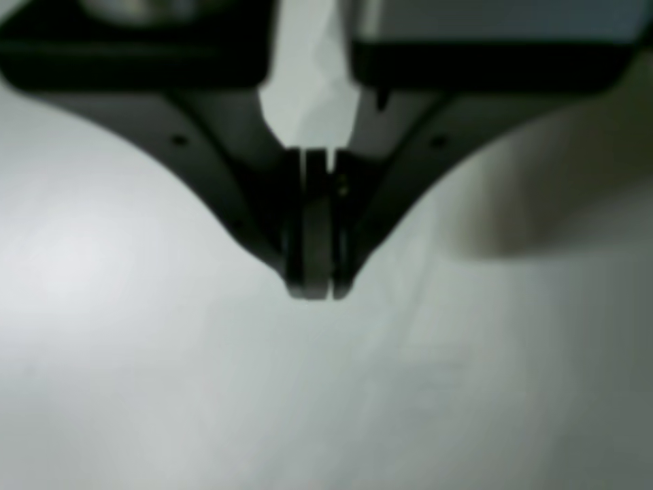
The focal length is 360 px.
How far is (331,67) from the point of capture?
190 mm

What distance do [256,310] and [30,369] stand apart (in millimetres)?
128

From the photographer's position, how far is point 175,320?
0.638 ft

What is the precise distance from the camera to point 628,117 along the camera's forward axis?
0.19 meters

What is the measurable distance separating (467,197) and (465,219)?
12mm

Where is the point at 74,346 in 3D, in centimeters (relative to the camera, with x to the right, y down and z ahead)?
(-13.7, 5.5, 19.5)

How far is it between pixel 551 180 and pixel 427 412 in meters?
0.13

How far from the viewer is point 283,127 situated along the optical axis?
0.19 meters

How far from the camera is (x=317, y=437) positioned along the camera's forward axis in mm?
194

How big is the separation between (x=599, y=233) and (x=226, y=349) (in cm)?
20.0

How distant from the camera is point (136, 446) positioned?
0.20 metres

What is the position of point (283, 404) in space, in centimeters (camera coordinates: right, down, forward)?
(-2.3, 8.5, 19.4)

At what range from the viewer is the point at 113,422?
0.20 m

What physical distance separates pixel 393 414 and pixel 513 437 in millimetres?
61

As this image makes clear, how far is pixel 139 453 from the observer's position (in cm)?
19.5

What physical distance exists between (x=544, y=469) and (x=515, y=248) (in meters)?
0.11

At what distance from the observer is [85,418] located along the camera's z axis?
7.67 inches

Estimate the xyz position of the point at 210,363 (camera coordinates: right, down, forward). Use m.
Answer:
(-0.062, 0.064, 0.194)
